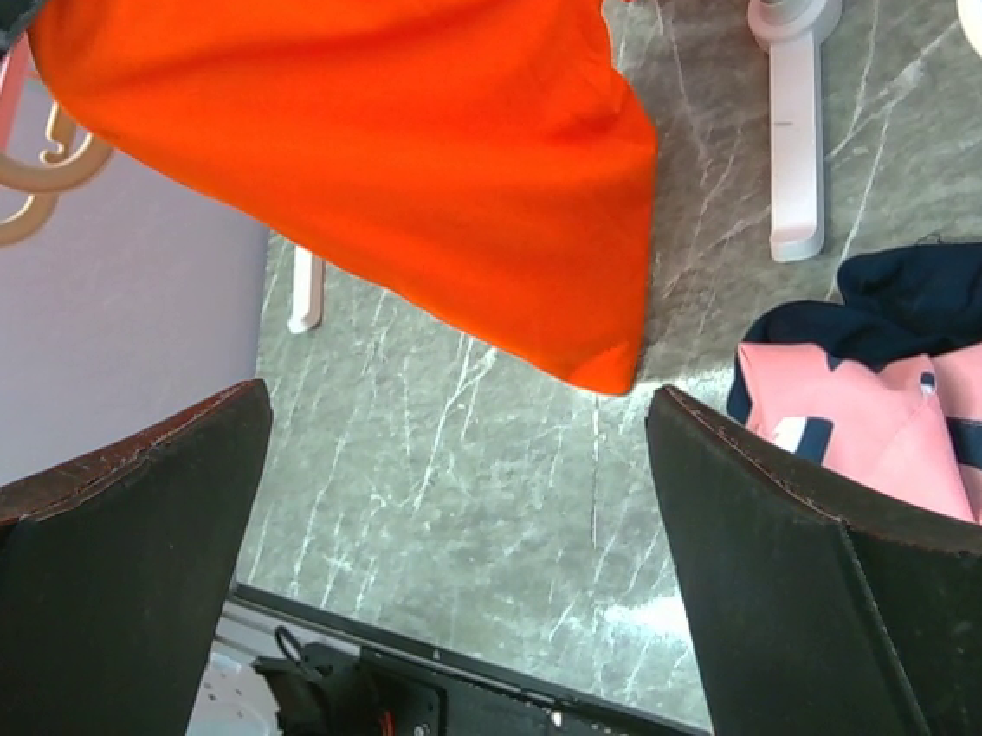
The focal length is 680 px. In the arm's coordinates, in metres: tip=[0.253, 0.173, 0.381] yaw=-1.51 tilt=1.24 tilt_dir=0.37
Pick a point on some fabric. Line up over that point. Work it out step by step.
Fabric: at (385, 78)
Going straight down, the gripper lands at: (870, 456)
Error right in the picture ≈ -0.134 m
Error up in the picture ≈ 0.182 m
Picture right, in the arm's axes = (cos(yaw), sin(yaw)) = (cos(-1.51), sin(-1.51)) = (0.061, -0.998)
Picture up, in the arm's axes = (-sin(yaw), cos(yaw)) = (0.998, 0.061)
Move = error right · picture right + error up · picture up = -0.134 · (0.061, -0.998) + 0.182 · (0.998, 0.061) = (0.173, 0.145) m
Goal = tip + move = (0.253, 0.173) + (0.173, 0.145) = (0.426, 0.318) m
Distance to move = √(0.173² + 0.145²) = 0.226 m
Lined up before the move (within 0.02 m)? 0.226 ≥ 0.02, so no
